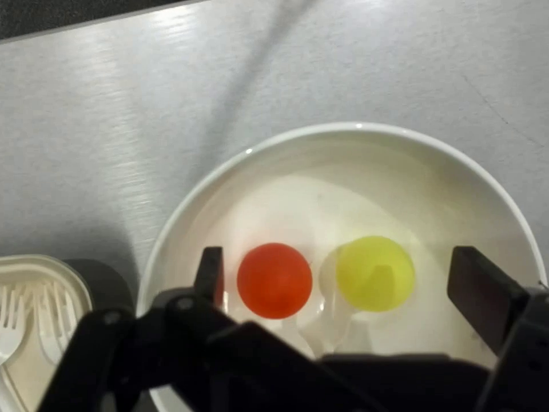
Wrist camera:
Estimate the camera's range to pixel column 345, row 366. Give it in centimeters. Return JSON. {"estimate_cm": 9.4}
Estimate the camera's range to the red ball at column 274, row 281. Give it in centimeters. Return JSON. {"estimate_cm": 21.2}
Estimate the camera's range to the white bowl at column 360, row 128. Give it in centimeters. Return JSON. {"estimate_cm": 16.7}
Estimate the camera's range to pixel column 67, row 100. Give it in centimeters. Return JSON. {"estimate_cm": 22.9}
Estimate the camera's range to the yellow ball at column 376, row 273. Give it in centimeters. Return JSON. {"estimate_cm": 21.5}
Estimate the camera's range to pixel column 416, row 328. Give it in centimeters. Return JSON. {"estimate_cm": 24.3}
